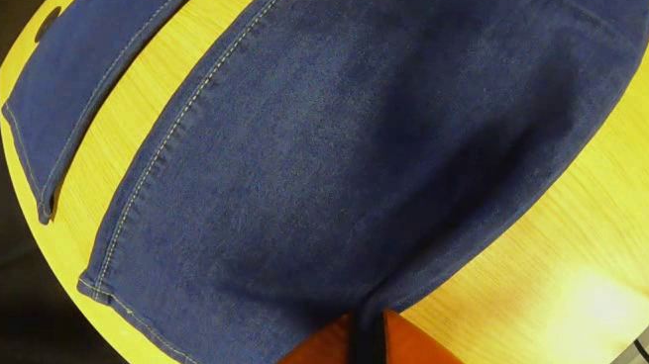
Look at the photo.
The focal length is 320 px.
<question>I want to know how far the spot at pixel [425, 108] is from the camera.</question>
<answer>5.2 in</answer>
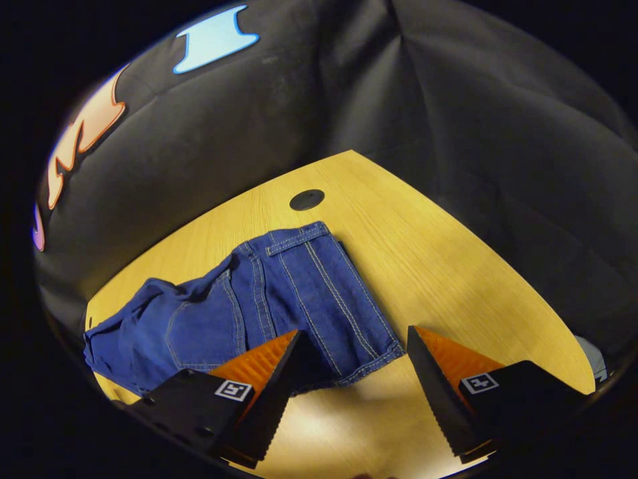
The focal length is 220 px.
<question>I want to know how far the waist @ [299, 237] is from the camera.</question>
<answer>7.8 in</answer>
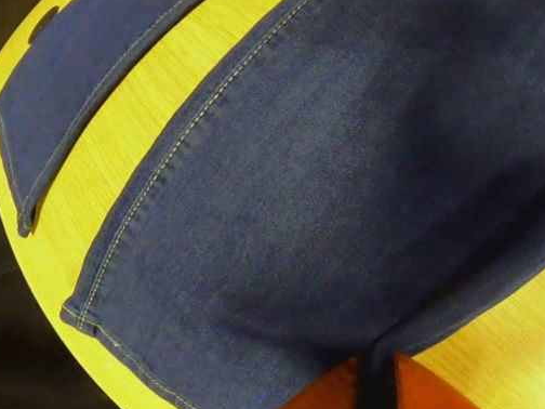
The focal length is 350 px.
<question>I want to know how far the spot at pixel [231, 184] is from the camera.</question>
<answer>6.2 in</answer>
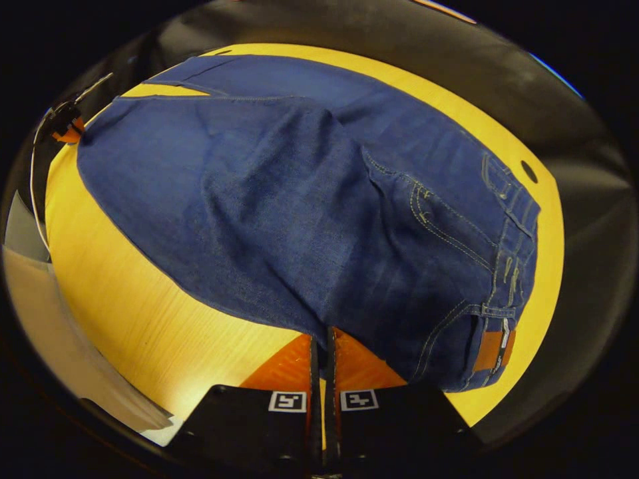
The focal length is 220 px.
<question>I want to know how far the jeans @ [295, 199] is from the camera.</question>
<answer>6.2 in</answer>
